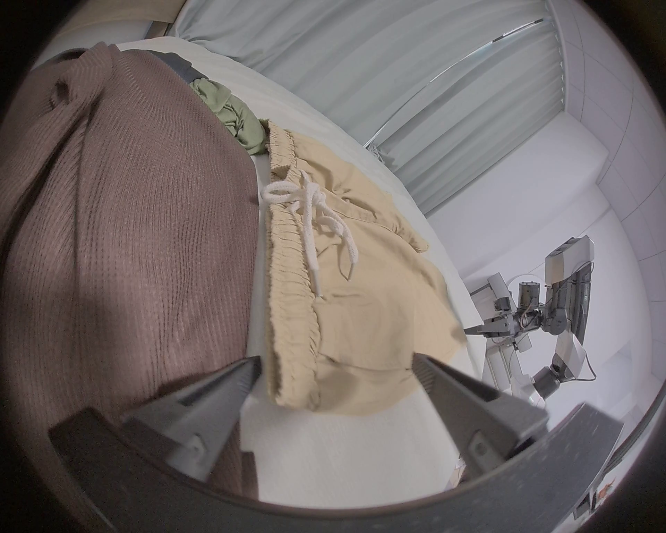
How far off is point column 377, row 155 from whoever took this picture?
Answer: 128.0 centimeters or so.
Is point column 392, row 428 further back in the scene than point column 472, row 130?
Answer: No
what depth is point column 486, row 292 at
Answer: I'd estimate 192.3 centimeters.
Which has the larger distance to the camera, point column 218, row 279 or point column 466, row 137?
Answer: Point column 466, row 137 is farther.
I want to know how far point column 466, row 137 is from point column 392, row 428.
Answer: Close to 203.8 centimeters.
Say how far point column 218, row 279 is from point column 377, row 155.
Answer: Roughly 155.3 centimeters.
